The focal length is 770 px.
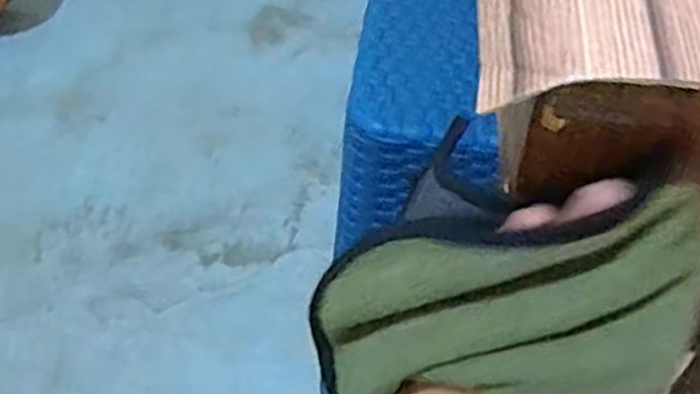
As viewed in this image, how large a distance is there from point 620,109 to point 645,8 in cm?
3.3

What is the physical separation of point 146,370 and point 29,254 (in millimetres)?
235

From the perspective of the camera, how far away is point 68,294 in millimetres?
1029

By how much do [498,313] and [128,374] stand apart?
2.591 ft

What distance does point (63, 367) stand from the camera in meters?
0.969

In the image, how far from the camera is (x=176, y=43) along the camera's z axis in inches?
52.41

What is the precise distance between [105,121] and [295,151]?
301 mm

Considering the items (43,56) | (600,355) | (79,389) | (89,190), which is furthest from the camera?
(43,56)

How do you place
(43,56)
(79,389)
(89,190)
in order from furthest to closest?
(43,56), (89,190), (79,389)

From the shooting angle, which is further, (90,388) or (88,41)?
(88,41)

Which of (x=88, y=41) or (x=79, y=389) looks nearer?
(x=79, y=389)

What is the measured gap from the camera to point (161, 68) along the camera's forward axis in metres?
1.291

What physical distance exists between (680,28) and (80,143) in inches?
42.59

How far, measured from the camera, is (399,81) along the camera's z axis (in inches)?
23.20

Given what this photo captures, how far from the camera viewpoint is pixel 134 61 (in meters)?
1.311

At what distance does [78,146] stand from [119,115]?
0.087 m

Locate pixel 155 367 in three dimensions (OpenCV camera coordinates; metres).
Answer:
(-0.244, 0.215, 0.984)

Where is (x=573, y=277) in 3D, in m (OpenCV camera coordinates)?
(0.080, 0.029, 0.269)

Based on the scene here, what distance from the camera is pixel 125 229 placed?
1.092 m

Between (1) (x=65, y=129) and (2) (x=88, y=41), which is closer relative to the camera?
(1) (x=65, y=129)

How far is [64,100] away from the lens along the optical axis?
4.069 feet

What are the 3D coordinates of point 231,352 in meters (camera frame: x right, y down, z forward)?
(-0.151, 0.200, 0.998)

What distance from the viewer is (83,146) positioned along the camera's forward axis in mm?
1173
